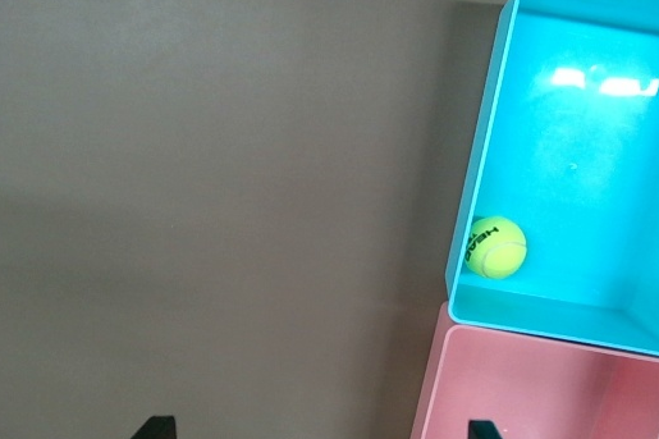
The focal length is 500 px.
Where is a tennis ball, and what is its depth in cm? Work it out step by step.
Pixel: (497, 247)
Edge pixels: (490, 277), (503, 218)
Apparent size = √((503 - 490)² + (277 - 218)²) = 60 px
Real size ≈ 6.2 cm
Depth = focal length × real size / apparent size = 500 × 6.2 / 60 = 51.7 cm
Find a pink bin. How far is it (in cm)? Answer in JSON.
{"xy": [579, 411], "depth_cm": 60.1}
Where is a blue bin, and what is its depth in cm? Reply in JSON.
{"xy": [621, 132], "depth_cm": 52.6}
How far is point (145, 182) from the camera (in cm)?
55.5
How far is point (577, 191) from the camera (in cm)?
54.3
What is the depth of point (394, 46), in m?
0.512
